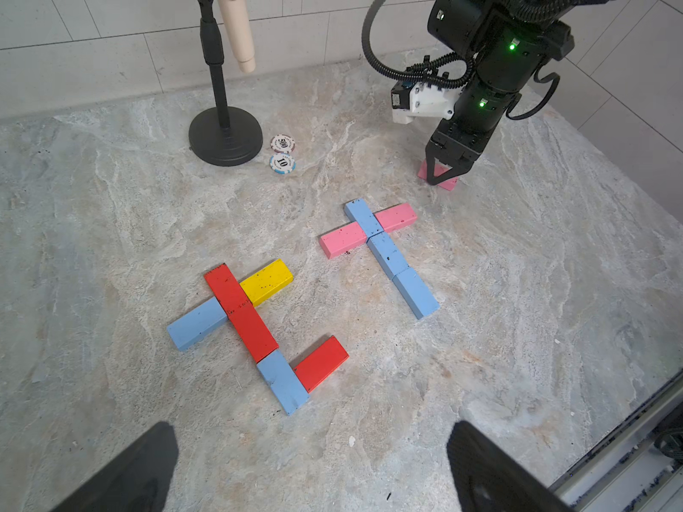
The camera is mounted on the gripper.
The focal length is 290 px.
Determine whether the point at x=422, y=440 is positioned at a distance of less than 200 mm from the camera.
no
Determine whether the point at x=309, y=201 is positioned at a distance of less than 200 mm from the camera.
no
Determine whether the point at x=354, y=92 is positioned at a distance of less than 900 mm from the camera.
yes
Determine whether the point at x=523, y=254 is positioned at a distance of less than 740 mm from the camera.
yes
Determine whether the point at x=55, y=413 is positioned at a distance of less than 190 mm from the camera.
no
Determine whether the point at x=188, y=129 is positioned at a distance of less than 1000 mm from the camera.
yes
